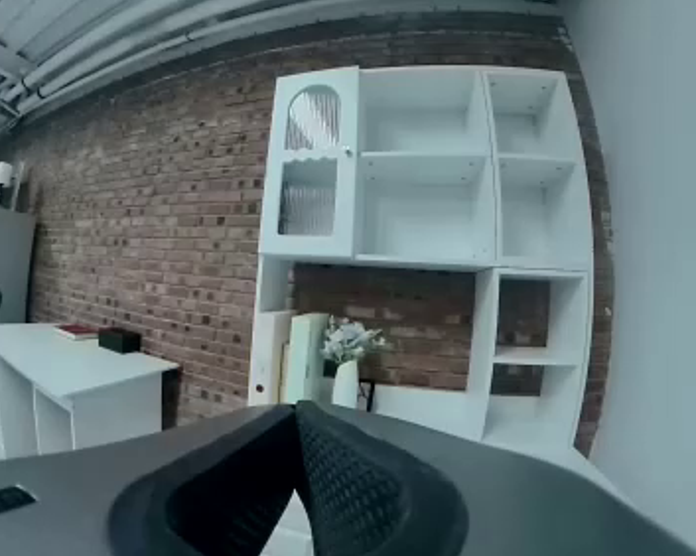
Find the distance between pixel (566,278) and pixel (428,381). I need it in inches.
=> approximately 23.3in
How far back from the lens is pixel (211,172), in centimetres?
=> approximately 129.6cm
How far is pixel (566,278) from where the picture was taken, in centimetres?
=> approximately 86.3cm
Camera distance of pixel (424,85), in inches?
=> approximately 36.5in
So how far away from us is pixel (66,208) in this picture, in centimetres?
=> approximately 147.9cm
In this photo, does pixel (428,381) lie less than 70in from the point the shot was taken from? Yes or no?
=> yes
